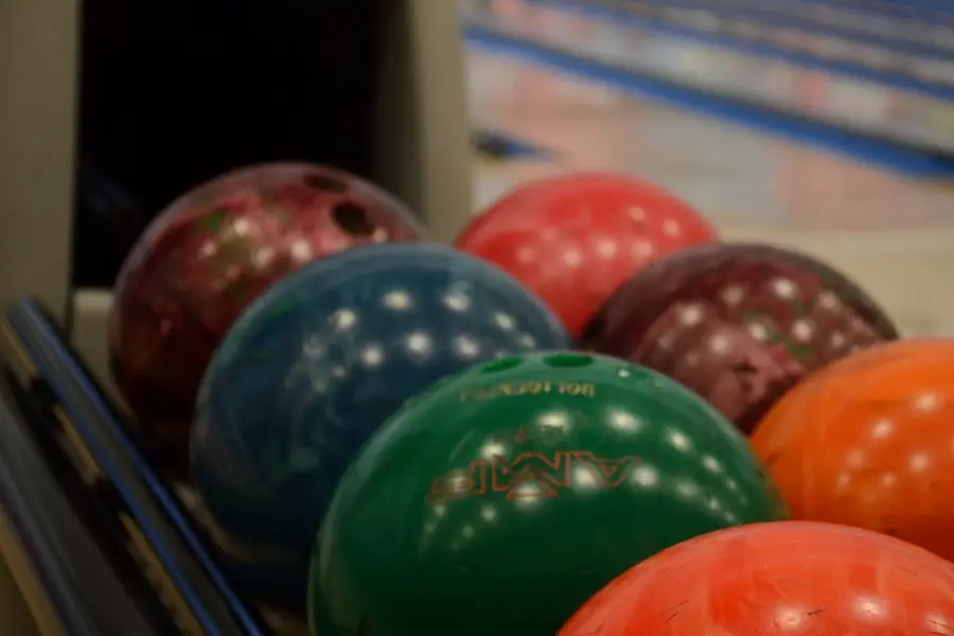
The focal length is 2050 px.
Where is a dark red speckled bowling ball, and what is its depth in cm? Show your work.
Location: (738, 323)
Endpoints: (587, 325), (888, 321)
Apparent size = √((888 - 587)² + (325 - 321)²) = 301 px
Physical size ≈ 18.7 cm
Depth = focal length · physical size / apparent size = 2050 · 18.7 / 301 = 127.4 cm
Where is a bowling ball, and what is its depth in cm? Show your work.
Location: (337, 383)
Endpoints: (207, 507), (474, 259)
Apparent size = √((474 - 207)² + (507 - 259)²) = 364 px
Physical size ≈ 21.1 cm
Depth = focal length · physical size / apparent size = 2050 · 21.1 / 364 = 118.8 cm
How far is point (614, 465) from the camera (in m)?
1.001
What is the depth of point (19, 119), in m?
1.647
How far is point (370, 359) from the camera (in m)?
1.168
